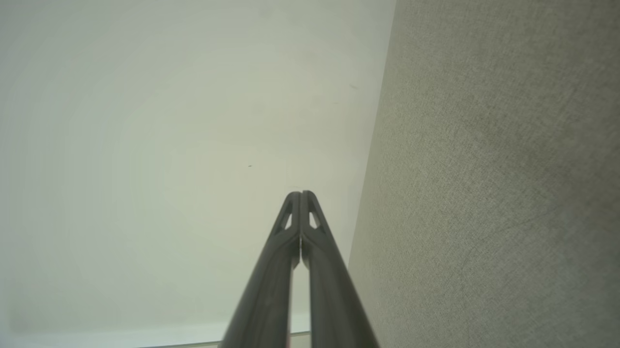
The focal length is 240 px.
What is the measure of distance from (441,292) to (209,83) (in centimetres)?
47.4

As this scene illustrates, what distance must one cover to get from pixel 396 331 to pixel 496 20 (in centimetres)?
35.3

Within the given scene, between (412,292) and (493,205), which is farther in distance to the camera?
(412,292)

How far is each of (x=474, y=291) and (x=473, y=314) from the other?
2.0 cm

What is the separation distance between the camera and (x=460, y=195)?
0.183 metres

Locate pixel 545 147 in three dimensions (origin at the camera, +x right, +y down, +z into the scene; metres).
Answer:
(0.123, -0.023, 0.118)

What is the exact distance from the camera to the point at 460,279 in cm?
18.9

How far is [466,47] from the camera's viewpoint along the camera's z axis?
0.166 metres

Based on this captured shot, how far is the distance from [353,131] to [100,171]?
1.754 ft

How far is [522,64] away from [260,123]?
42.4 centimetres

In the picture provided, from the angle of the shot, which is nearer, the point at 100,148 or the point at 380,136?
the point at 380,136

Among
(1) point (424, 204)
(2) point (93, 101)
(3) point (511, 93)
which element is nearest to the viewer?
(3) point (511, 93)

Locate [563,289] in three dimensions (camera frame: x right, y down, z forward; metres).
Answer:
(0.130, 0.051, 0.114)

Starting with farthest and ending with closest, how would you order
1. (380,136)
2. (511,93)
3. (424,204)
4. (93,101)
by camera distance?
(93,101)
(380,136)
(424,204)
(511,93)

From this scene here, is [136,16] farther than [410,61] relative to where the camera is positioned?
Yes

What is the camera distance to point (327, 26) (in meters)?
0.415

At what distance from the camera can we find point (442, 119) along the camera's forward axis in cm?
19.9

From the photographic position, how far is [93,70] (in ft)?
1.301

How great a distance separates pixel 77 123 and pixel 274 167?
0.383 metres

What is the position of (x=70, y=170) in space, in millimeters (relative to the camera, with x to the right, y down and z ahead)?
(-491, -43, 468)

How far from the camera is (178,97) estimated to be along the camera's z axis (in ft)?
1.427

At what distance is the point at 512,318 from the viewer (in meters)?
0.144

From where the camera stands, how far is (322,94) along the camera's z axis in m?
0.468
